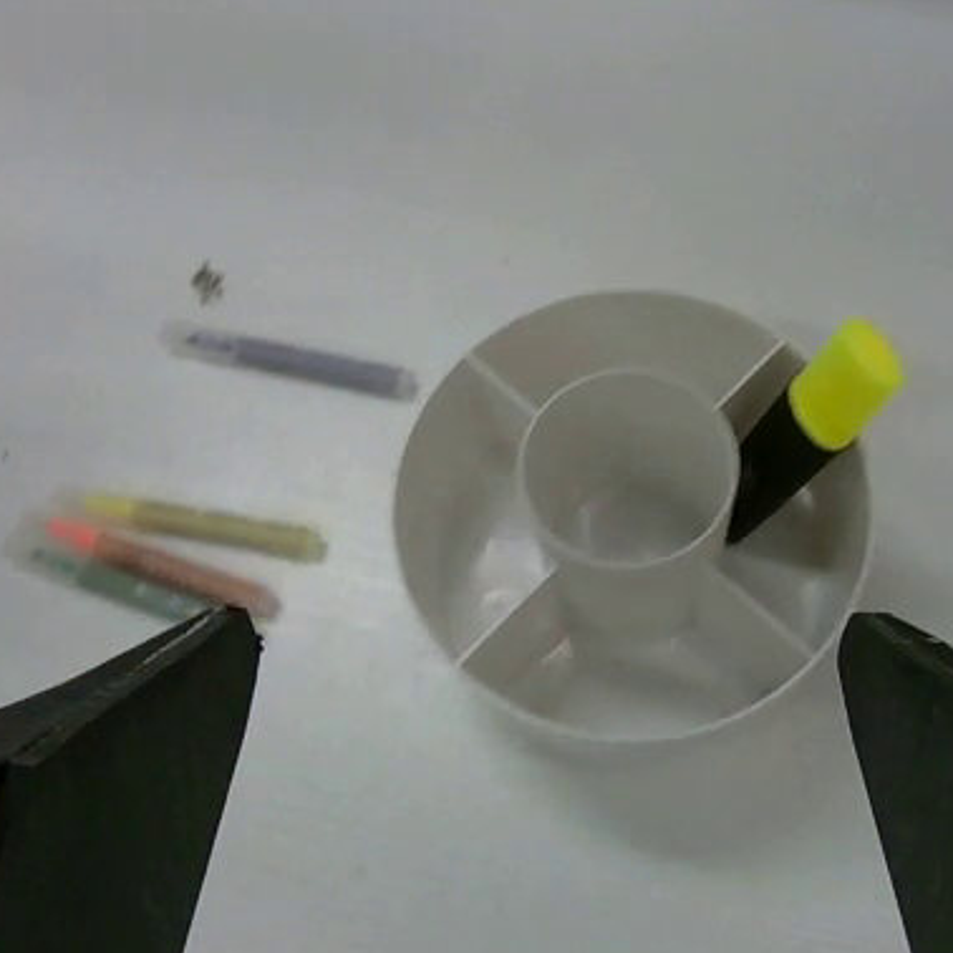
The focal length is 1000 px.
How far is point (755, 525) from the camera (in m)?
0.35
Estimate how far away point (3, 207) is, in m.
0.49
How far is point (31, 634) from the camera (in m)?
0.41
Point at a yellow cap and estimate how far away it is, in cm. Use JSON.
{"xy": [855, 371], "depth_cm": 27.4}
